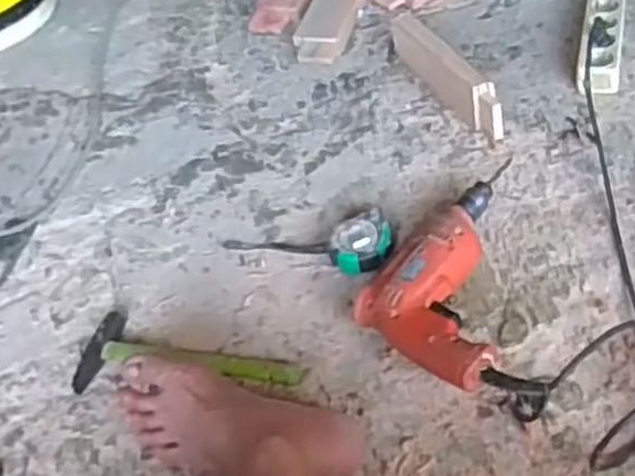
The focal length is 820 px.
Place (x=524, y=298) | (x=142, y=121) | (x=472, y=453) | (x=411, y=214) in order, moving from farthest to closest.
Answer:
(x=142, y=121) > (x=411, y=214) > (x=524, y=298) > (x=472, y=453)

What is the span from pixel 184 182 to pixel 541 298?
48.5cm

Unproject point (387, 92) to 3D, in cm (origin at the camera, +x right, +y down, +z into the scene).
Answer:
(10.1, -20.6, 114.4)

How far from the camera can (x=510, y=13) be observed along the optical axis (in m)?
1.207

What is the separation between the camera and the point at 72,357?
960mm

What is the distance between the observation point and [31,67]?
1.374 m

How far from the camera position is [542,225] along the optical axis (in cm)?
93.4

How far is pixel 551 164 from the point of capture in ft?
3.233

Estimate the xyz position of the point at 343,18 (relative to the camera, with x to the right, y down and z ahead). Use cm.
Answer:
(4.2, -34.0, 125.6)

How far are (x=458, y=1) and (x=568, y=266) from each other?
0.543 metres

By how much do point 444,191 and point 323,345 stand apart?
247 mm

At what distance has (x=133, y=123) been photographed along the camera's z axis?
1198 mm

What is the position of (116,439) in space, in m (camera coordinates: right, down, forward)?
(-0.190, 0.193, 0.876)

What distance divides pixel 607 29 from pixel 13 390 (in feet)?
2.750

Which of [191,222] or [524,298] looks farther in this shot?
[191,222]

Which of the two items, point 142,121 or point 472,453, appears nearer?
point 472,453

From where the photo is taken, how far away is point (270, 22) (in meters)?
1.310

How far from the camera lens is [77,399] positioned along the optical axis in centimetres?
92.1

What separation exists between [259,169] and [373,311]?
31.2 cm

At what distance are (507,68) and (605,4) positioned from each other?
17.8cm

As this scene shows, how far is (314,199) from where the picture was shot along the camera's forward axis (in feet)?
3.360

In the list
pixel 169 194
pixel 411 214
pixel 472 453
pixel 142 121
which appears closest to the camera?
pixel 472 453

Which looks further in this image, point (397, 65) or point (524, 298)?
point (397, 65)
